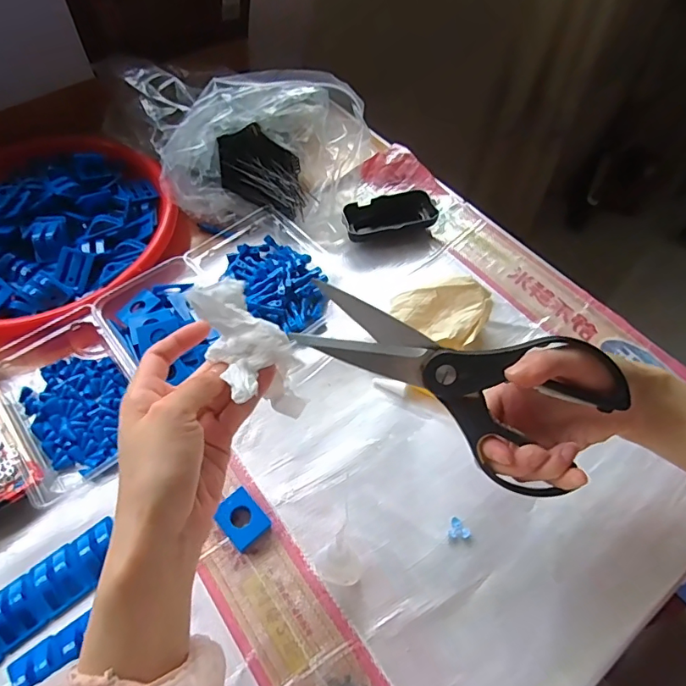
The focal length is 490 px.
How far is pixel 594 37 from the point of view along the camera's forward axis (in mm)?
1168

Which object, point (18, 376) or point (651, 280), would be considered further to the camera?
point (651, 280)

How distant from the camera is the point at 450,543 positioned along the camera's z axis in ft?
1.29

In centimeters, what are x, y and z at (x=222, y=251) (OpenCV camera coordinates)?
(-13.8, -10.4, 55.7)

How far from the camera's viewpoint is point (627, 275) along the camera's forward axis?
187.4 cm

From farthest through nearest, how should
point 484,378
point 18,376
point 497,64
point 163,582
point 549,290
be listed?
point 497,64, point 549,290, point 18,376, point 484,378, point 163,582

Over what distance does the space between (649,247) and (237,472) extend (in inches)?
73.48

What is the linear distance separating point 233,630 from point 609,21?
144.4 centimetres

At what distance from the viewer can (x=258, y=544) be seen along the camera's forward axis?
1.307 feet

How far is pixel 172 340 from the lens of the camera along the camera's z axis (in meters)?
0.34

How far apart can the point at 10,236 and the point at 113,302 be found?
162 millimetres

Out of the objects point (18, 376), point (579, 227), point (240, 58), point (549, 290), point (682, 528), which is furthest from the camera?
point (579, 227)

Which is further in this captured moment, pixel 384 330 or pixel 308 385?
pixel 308 385

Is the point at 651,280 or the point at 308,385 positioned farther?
the point at 651,280

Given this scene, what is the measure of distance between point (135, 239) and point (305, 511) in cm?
36.5

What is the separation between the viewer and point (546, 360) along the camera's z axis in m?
0.30

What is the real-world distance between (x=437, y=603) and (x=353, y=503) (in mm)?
98

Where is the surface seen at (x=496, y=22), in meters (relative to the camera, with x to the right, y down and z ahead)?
(0.367, -0.764, 1.159)

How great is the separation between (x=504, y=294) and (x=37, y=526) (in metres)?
0.50

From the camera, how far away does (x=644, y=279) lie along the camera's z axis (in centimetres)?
186.0

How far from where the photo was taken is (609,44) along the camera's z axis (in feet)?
4.03

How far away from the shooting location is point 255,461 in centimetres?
43.5

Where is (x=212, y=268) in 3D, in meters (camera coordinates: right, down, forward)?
(-0.147, -0.084, 0.549)
